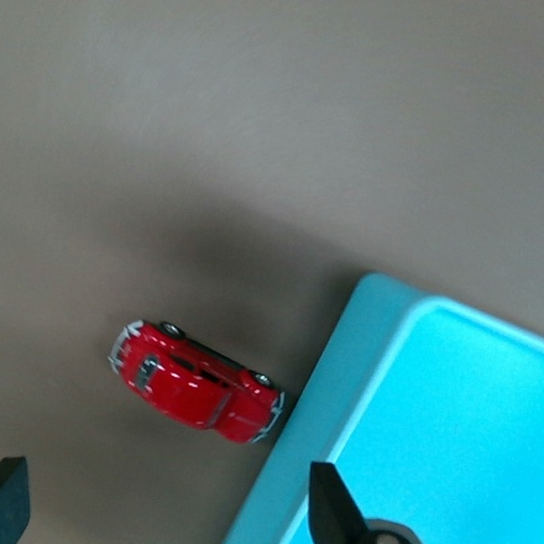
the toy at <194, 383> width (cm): 5.1
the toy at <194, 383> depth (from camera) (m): 0.291
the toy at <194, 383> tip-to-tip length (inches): 4.6
